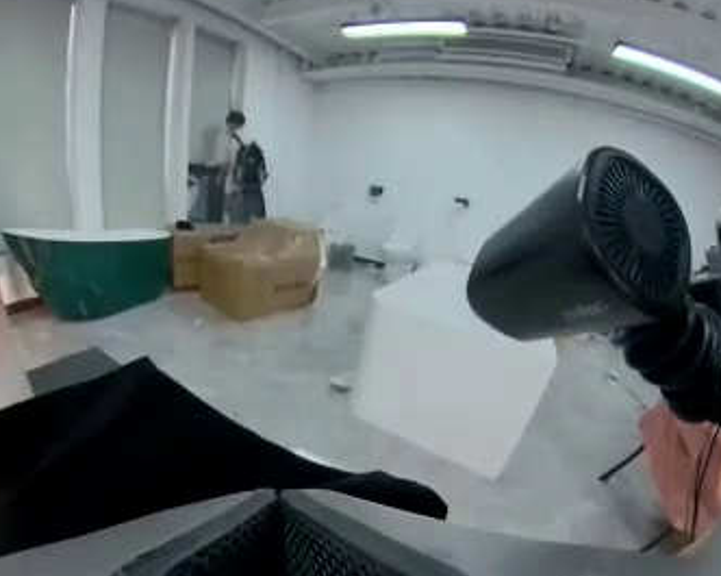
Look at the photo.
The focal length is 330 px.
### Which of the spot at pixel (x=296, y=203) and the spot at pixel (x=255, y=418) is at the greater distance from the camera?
spot at pixel (x=296, y=203)

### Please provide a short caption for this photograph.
Sparse white room with scattered items

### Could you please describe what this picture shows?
The picture shows a wide-angle view of a white-walled room containing a tub, cardboard boxes, a large white block-like object and a person standing in the background, with a black cylindrical device and dark fabric in the foreground.

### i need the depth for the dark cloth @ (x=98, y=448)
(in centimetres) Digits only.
19

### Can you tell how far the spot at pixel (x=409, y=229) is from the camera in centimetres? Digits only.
445

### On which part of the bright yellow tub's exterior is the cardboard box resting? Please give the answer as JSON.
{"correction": "The exterior of the tub is green, not yellow, and the cardboard boxes stand on the floor beside it."}

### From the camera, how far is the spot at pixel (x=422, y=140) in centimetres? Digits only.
420

